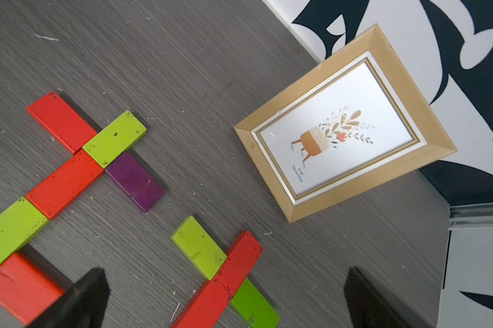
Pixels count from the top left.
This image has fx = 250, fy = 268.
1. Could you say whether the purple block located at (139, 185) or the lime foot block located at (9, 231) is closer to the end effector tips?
purple block
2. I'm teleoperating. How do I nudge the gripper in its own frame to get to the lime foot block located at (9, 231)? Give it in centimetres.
left 18.6, down 7.0 and forward 8.8
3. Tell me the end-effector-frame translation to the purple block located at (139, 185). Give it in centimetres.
left 9.7, down 6.9 and forward 14.7
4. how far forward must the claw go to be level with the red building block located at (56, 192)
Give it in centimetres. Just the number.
11.9
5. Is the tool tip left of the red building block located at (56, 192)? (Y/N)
N
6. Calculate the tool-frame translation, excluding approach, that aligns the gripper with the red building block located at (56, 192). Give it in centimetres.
left 16.2 and down 5.5
